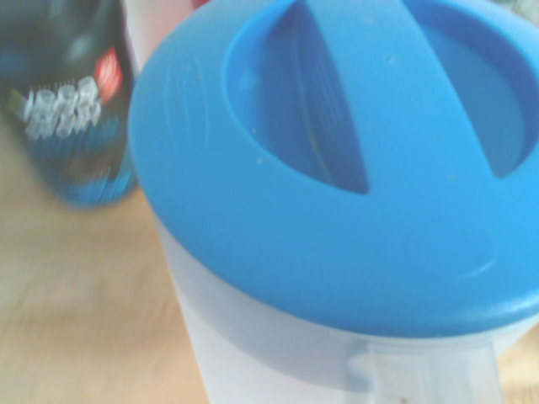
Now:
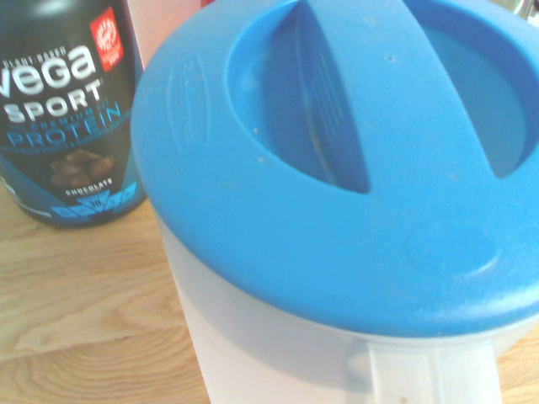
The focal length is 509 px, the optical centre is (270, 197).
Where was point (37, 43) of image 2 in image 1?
[54, 76]
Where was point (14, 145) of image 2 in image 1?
[36, 137]
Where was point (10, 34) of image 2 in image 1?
[34, 70]
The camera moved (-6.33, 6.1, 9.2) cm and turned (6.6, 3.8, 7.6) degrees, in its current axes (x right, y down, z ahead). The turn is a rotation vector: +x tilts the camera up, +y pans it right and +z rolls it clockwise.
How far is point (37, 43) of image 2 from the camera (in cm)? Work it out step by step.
Same point in image 1: (54, 76)
Lens distortion: small
Corrected for the turn = (54, 76) rotated by (-6.6, -3.8, -7.6) degrees = (7, 166)
Parallax in y = 166 - 43 = 123 px
Pixels from centre = 166 - 197 = -31 px
Depth = (focal length · move down - pixels from centre · move ahead) / parallax = (509 · 6.1 - (-31) · 9.2) / 123 = (3104.9 - (-285.2)) / 123 = 3390.1 / 123 = 27.6 cm
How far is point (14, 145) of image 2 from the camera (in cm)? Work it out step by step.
Same point in image 1: (36, 137)
Lens distortion: small
Corrected for the turn = (36, 137) rotated by (-6.6, -3.8, -7.6) degrees = (-7, 229)
Parallax in y = 229 - 145 = 84 px
Pixels from centre = 229 - 197 = 32 px
Depth = (focal length · move down - pixels from centre · move ahead) / parallax = (509 · 6.1 - 32 · 9.2) / 84 = (3104.9 - 294.4) / 84 = 2810.5 / 84 = 33.5 cm
